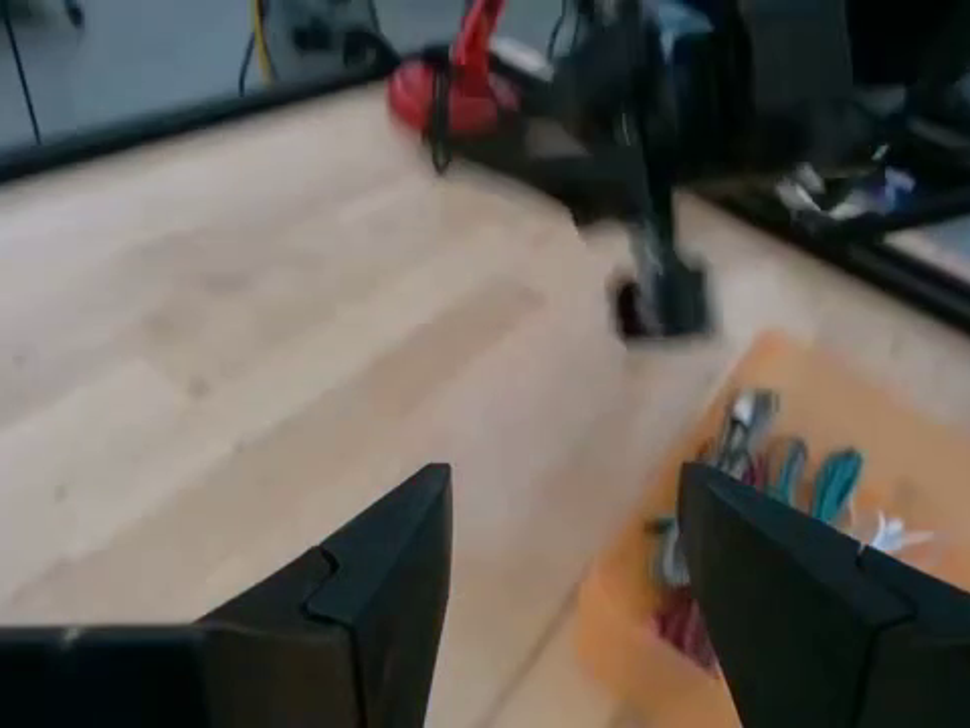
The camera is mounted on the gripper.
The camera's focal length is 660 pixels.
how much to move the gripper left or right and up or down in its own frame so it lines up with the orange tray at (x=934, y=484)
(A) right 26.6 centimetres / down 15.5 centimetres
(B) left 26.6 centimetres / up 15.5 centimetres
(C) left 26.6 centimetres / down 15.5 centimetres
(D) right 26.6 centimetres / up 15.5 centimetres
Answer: A
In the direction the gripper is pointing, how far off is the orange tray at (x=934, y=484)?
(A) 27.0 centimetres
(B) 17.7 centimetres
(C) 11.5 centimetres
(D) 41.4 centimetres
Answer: A
